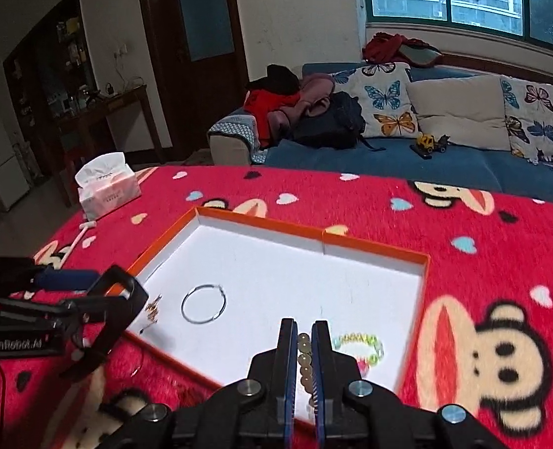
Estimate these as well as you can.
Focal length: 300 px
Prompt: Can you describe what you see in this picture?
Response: A robot gripper holds a strand of beads over a white, orange-edged tray of jewellery on a red monkey-print cloth, with another robot arm at the left and a blue sofa behind.

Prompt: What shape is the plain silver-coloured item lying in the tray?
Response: A round ring

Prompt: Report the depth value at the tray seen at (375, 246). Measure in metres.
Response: 0.254 m

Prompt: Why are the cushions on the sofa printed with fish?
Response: They aren't printed with fish; the patterned cushions on the sofa have butterflies on them.

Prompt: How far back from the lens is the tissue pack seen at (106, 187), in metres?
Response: 0.422 m

